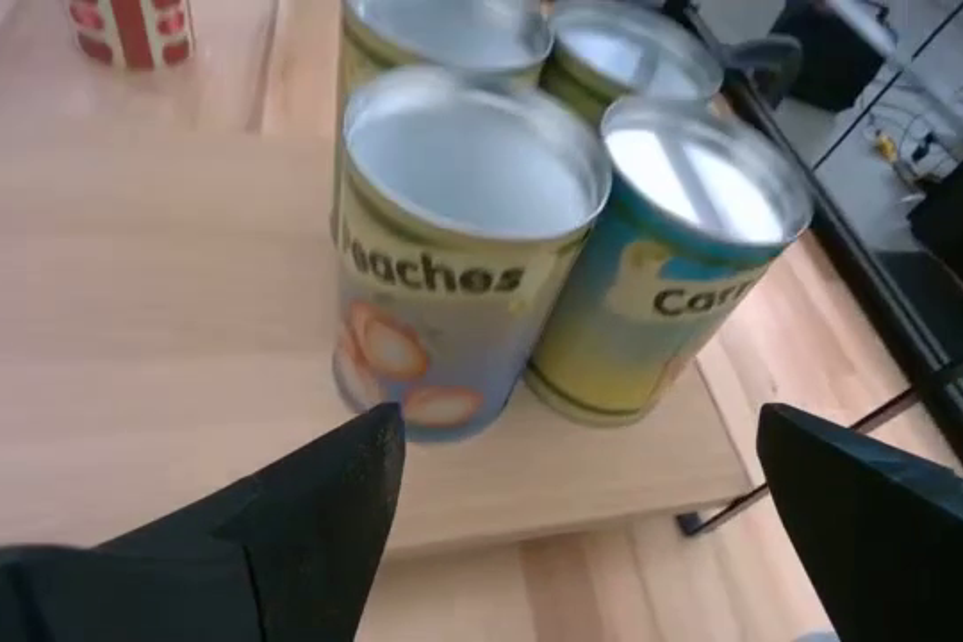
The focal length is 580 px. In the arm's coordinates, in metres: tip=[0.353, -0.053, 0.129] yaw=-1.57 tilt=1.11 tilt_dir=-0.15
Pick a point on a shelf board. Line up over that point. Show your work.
Shelf board: pixel (154, 257)
Where the gripper would land: (457, 614)
Offset right in the picture ≈ -0.132 m
Offset up in the picture ≈ 0.099 m
Picture right, in the arm's axes = (cos(yaw), sin(yaw)) = (cos(-1.57), sin(-1.57)) = (0.001, -1.000)
Picture up, in the arm's axes = (-sin(yaw), cos(yaw)) = (1.000, 0.001)
Move = offset right × picture right + offset up × picture up = -0.132 × (0.001, -1.000) + 0.099 × (1.000, 0.001) = (0.099, 0.132) m
Goal = tip + move = (0.353, -0.053) + (0.099, 0.132) = (0.452, 0.079) m
Length of the move = √(0.099² + 0.132²) = 0.165 m
Lined up to begin with (within 0.02 m)? 0.165 ≥ 0.02, so no
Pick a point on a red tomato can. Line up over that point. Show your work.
Red tomato can: pixel (131, 32)
Where the gripper would land: (457, 614)
Offset right in the picture ≈ -0.215 m
Offset up in the picture ≈ 0.269 m
Picture right, in the arm's axes = (cos(yaw), sin(yaw)) = (cos(-1.57), sin(-1.57)) = (0.001, -1.000)
Picture up, in the arm's axes = (-sin(yaw), cos(yaw)) = (1.000, 0.001)
Move = offset right × picture right + offset up × picture up = -0.215 × (0.001, -1.000) + 0.269 × (1.000, 0.001) = (0.269, 0.215) m
Goal = tip + move = (0.353, -0.053) + (0.269, 0.215) = (0.622, 0.162) m
Length of the move = √(0.269² + 0.215²) = 0.344 m
Lined up to begin with (within 0.02 m)? 0.344 ≥ 0.02, so no
